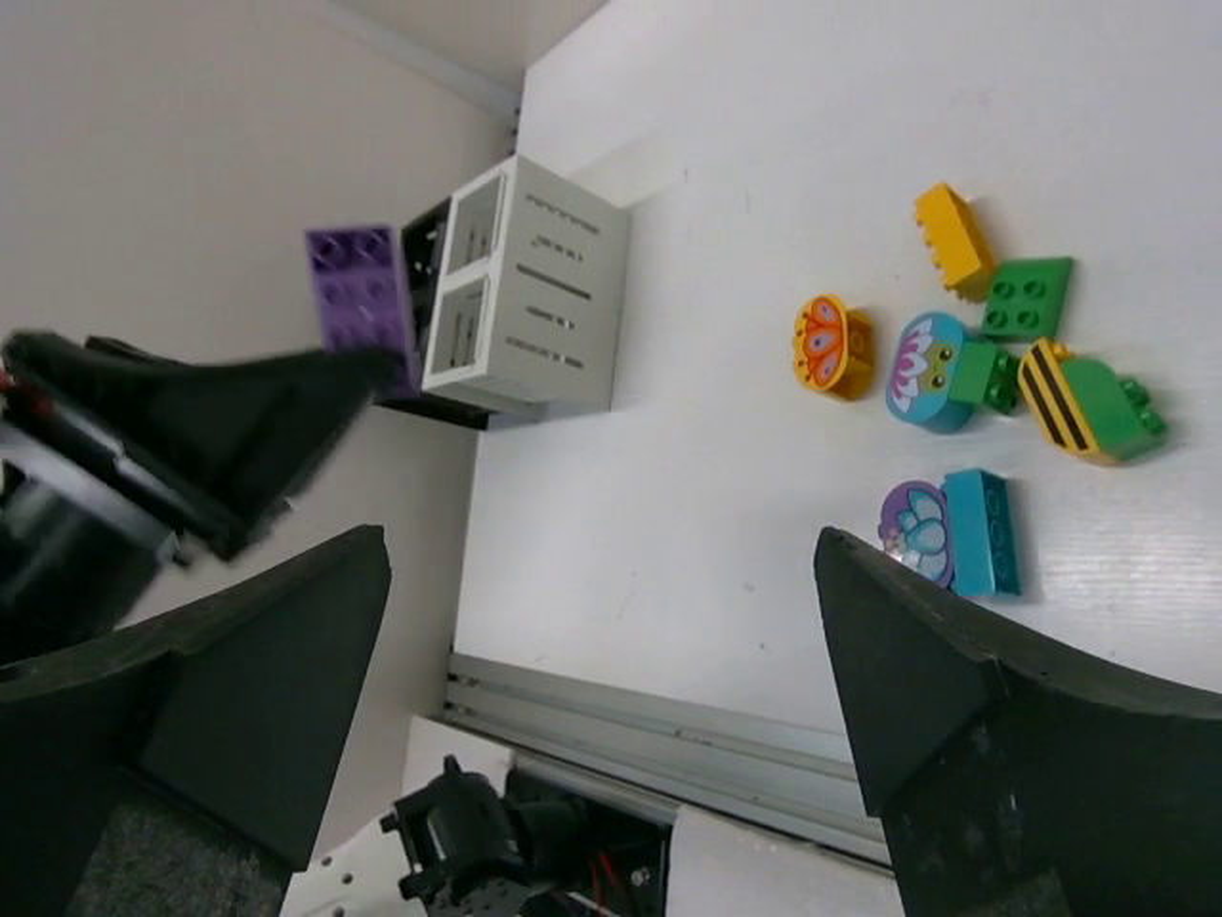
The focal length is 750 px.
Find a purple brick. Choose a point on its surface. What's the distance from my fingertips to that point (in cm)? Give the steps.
Where the fingertips would meet: at (597, 549), depth ≈ 14.9 cm
Purple brick: at (363, 297), depth ≈ 27.5 cm
Forward = object depth − fingertip depth = 27.5 − 14.9 = 12.6 cm
Right of the fingertips ≈ -9.1 cm
Down from the fingertips ≈ -7.6 cm
Straight-line distance = √(forward² + right² + down²) = √(12.6² + (-9.1)² + (-7.6)²) = 17.3 cm
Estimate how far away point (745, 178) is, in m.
0.587
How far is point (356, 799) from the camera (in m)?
0.751
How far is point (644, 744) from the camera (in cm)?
55.7
